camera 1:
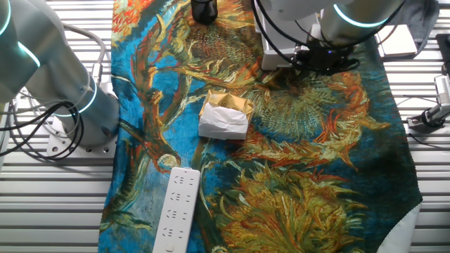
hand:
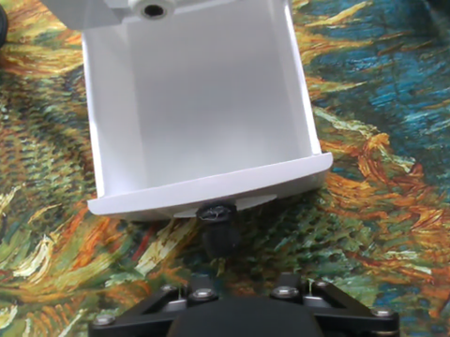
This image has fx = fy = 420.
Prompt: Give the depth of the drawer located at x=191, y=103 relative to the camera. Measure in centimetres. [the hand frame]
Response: about 39.3 centimeters

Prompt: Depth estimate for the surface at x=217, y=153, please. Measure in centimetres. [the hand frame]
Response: about 38.0 centimeters

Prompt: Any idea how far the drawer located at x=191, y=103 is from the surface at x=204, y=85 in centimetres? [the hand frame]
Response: about 2.1 centimeters

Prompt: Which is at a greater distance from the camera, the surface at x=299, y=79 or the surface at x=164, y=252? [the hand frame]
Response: the surface at x=164, y=252

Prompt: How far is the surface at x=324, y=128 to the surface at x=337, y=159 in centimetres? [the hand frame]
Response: about 3.1 centimeters

